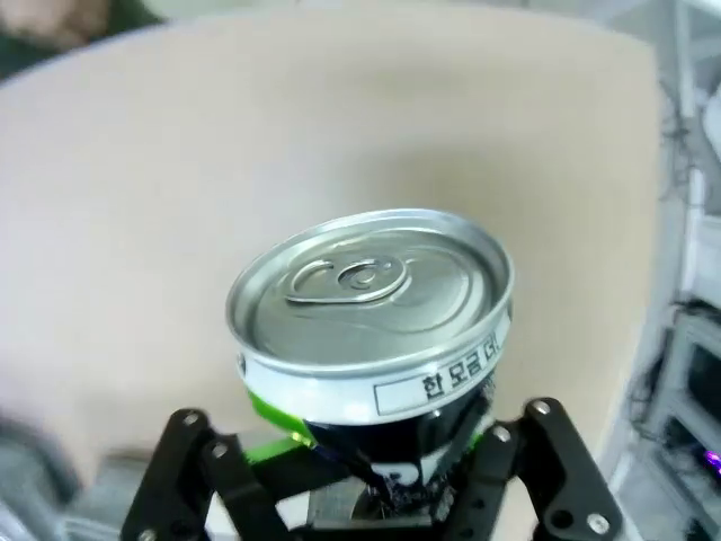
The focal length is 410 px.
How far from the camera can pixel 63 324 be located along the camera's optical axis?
250 mm

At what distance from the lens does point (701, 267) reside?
1007 mm

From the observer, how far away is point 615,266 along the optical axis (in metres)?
0.230

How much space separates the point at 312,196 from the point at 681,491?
151.7 cm

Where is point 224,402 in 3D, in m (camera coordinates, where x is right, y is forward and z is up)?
(-0.095, 0.264, -0.087)

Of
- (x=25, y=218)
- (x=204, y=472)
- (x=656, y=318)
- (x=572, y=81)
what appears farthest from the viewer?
(x=656, y=318)

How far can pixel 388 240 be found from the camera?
0.421 ft

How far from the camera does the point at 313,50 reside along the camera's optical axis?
196mm

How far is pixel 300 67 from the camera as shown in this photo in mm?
200

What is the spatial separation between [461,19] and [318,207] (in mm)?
135

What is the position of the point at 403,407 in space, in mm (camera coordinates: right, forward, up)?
(9, 87, -29)

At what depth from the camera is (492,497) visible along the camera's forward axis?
0.259 feet

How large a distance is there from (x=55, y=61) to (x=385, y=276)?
0.276m

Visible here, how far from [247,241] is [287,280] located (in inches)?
4.68

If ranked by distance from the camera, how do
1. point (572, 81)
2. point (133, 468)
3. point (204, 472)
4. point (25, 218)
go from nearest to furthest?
point (204, 472)
point (572, 81)
point (25, 218)
point (133, 468)

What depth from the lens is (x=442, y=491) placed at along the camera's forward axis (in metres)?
0.094

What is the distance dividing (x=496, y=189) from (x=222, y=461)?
194 mm

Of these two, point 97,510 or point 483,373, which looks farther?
point 97,510

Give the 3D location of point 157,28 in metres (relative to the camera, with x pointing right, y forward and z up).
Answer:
(-0.124, 0.192, 0.152)

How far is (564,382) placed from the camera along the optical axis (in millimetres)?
255

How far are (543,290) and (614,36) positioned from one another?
6.76 inches

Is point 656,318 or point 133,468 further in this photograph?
point 656,318

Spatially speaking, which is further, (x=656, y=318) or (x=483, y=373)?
(x=656, y=318)
